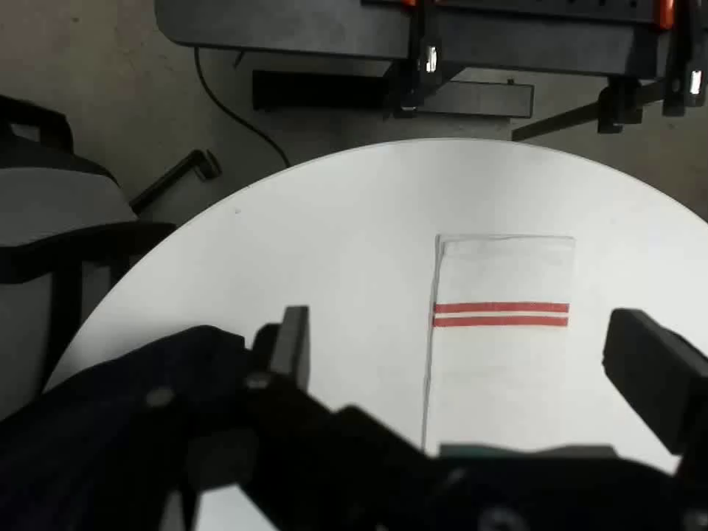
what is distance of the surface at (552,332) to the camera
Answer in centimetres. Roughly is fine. 59cm
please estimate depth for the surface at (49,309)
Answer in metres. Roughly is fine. 0.68m
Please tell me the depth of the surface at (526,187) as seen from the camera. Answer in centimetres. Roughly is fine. 57cm
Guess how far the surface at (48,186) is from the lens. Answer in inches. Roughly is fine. 28in
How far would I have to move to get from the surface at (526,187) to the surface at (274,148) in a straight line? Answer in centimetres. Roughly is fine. 101cm
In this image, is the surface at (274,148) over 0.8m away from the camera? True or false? true
